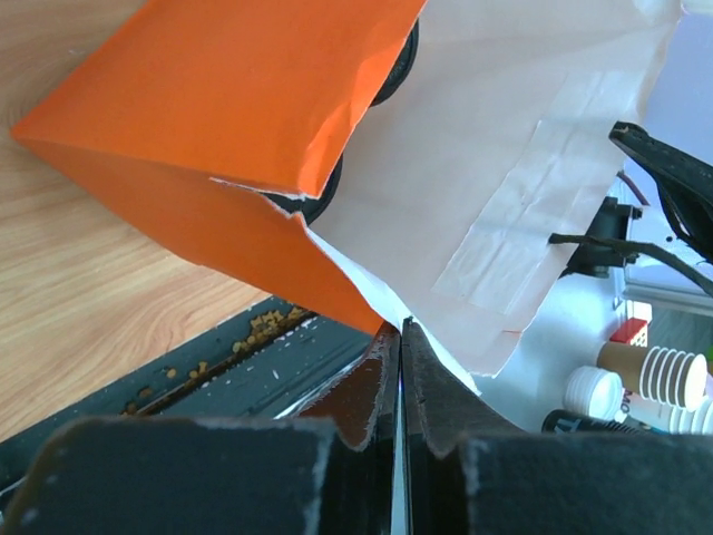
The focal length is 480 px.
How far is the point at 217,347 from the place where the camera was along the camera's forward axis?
403 millimetres

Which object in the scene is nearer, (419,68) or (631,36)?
(631,36)

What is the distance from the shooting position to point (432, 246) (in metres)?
0.228

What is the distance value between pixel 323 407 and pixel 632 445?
0.059 meters

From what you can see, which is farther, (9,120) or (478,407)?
(9,120)

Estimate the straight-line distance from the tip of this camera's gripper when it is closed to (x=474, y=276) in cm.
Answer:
7.5

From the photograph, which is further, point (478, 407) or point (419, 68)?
point (419, 68)

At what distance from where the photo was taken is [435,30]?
0.278m

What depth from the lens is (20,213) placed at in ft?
0.981

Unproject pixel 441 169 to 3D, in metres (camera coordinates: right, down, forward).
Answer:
(0.044, -0.050, 0.246)

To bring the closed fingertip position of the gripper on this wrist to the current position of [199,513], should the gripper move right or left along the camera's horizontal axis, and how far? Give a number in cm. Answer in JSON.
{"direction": "left", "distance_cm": 2.4}

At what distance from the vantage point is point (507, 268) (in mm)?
208

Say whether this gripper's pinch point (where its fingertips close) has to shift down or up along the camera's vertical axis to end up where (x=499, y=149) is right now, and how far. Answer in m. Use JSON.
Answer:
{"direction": "up", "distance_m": 0.077}

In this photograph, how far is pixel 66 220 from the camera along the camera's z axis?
313mm

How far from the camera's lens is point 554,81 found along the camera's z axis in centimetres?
23.1

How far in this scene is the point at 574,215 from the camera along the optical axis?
8.07 inches

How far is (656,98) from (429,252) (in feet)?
2.251

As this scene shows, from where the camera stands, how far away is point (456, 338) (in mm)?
199

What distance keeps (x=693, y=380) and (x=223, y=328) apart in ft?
2.263

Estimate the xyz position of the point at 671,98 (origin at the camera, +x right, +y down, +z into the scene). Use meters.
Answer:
(0.476, -0.257, 0.682)

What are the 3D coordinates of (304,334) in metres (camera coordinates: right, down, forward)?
(-0.045, 0.060, 0.433)

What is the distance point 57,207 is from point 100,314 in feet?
0.237

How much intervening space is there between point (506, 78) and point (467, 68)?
2.6 cm

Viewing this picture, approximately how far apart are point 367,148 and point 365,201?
3.6 centimetres

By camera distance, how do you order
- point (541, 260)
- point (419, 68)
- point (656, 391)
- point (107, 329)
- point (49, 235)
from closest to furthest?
point (541, 260)
point (419, 68)
point (49, 235)
point (107, 329)
point (656, 391)

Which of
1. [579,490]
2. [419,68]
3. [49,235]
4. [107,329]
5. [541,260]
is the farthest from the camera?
[107,329]

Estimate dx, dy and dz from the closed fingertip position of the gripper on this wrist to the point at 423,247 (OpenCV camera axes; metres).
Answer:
(0.019, -0.028, 0.081)
